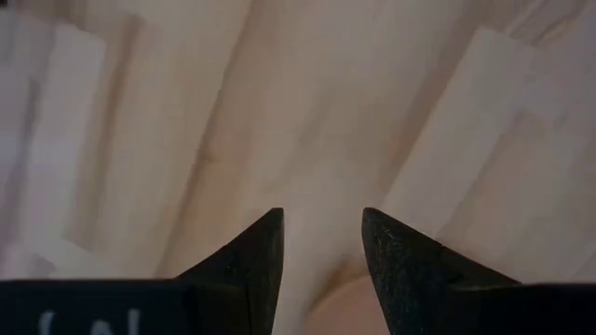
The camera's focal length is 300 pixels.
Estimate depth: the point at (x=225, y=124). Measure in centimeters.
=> 21.3 cm.
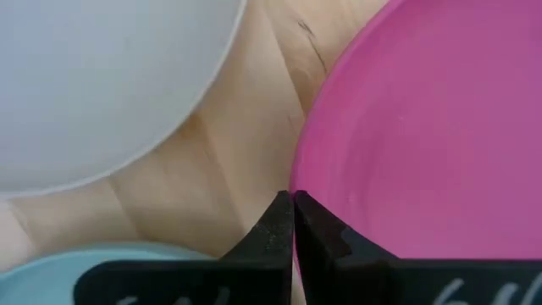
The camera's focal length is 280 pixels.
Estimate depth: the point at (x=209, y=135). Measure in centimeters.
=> 12.2 cm.
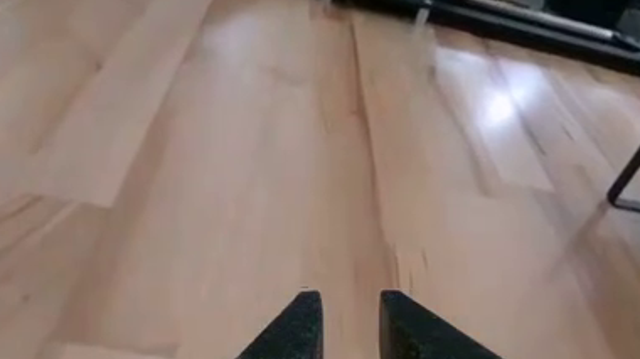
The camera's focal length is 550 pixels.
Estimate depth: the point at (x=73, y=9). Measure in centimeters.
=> 42.7 cm.
